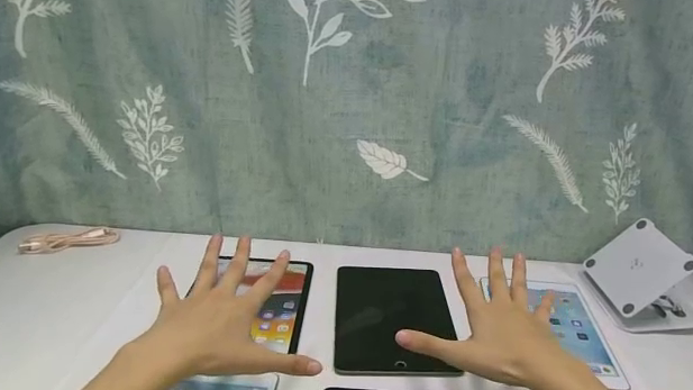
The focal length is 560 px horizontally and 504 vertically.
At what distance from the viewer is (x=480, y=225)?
2.534 ft

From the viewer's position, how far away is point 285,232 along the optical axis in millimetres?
797

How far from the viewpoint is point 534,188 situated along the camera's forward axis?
74.2 cm

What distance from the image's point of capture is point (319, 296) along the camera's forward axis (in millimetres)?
673

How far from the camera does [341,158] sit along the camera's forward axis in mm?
722

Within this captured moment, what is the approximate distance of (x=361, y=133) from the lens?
0.708m

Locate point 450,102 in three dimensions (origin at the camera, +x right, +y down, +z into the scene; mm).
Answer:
(132, -129, 687)

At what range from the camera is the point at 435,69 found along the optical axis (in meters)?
0.666

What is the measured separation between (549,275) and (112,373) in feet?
1.948

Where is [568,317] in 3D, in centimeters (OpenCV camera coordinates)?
(26.9, 16.5, 65.5)

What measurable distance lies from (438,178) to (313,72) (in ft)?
0.735

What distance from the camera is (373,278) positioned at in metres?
0.822

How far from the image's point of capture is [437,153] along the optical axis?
0.721 m

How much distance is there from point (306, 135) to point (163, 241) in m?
0.245

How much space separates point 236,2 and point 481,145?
0.353 meters

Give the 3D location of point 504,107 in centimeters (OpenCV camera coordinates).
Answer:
(20.1, -12.3, 68.5)

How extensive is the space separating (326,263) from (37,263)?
0.338 meters

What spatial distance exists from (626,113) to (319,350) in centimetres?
50.5
